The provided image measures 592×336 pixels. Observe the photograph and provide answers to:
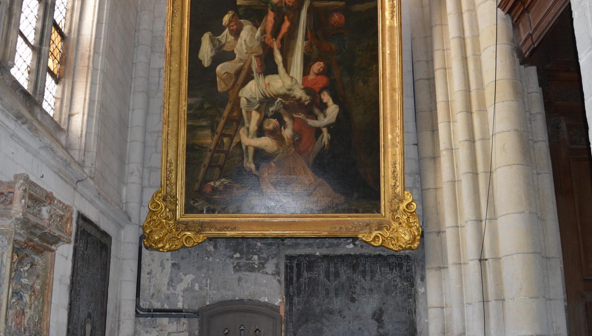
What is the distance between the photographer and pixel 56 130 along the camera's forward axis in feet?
20.9

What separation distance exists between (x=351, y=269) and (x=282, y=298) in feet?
2.98

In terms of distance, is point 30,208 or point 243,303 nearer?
point 30,208

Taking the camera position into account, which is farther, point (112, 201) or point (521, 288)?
point (112, 201)

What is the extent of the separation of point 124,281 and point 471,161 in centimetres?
415

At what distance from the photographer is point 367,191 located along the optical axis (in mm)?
7857

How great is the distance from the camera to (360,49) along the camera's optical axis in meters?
8.09

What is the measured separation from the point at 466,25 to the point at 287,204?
2851mm

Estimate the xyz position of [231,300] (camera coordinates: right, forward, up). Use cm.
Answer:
(-77, 794, -158)

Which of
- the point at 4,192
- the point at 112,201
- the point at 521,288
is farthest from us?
the point at 112,201

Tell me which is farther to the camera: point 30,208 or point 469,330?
point 469,330

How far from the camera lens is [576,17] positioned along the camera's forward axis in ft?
12.0

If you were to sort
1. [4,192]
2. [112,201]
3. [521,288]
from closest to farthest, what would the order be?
[4,192]
[521,288]
[112,201]

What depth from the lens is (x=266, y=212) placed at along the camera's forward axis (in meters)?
7.76

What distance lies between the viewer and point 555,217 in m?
6.54

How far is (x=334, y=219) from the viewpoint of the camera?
306 inches

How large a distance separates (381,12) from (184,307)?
13.9ft

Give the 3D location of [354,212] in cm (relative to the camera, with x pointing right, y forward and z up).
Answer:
(69, 780, -53)

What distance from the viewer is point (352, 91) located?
26.4 ft

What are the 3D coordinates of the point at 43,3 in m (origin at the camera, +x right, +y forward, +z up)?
(-2.26, 6.14, 1.47)

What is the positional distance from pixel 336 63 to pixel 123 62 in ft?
8.42

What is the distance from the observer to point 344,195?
25.8ft

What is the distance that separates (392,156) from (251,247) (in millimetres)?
2051
